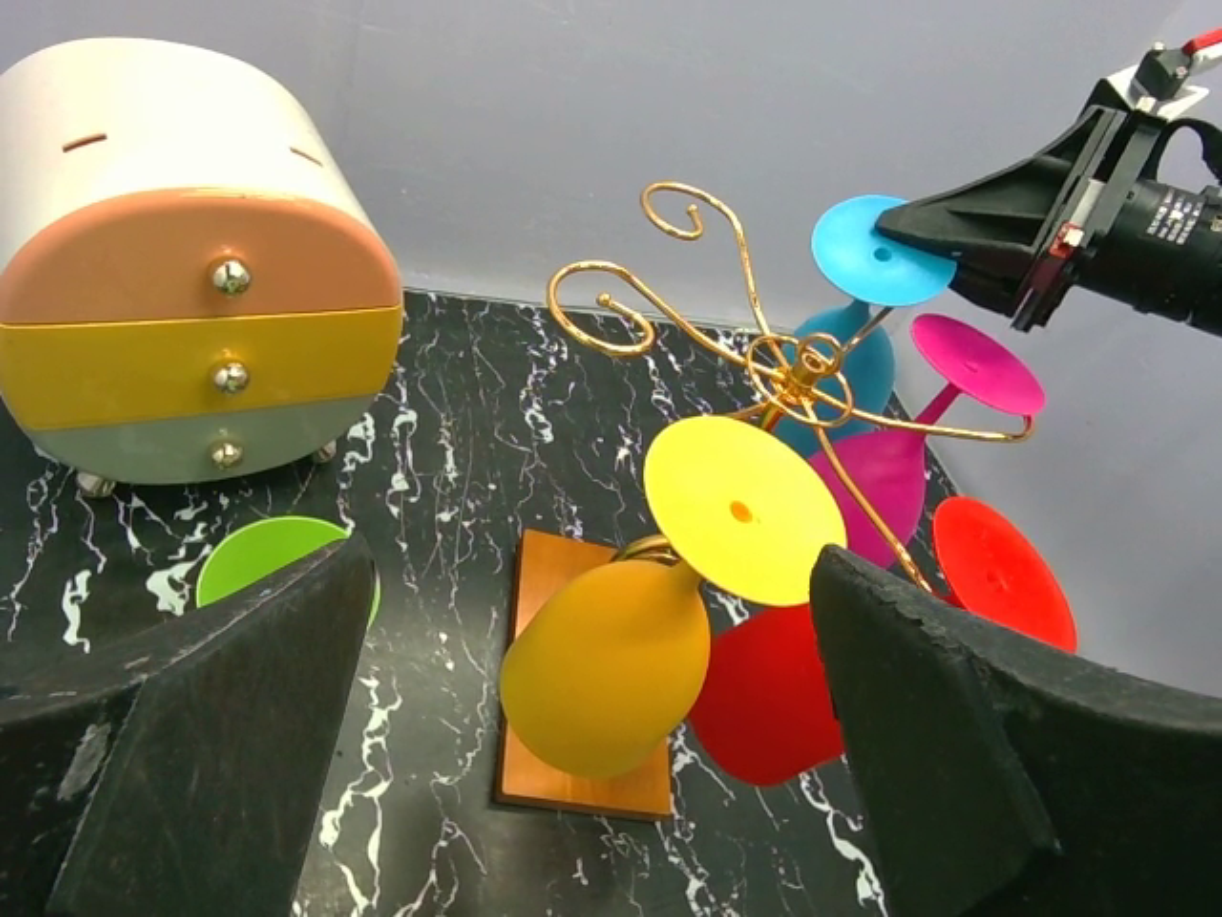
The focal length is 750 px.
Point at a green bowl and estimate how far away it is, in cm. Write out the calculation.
Location: (264, 545)
Opposite edges: (200, 579), (319, 520)
Apparent size = sqrt((319 - 200)^2 + (579 - 520)^2) = 133 px
Physical size ≈ 6.1 cm
Distance from the camera = focal length * physical size / apparent size = 750 * 6.1 / 133 = 34.4 cm
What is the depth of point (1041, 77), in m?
0.812
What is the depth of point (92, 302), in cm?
38.8
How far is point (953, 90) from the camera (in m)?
0.802
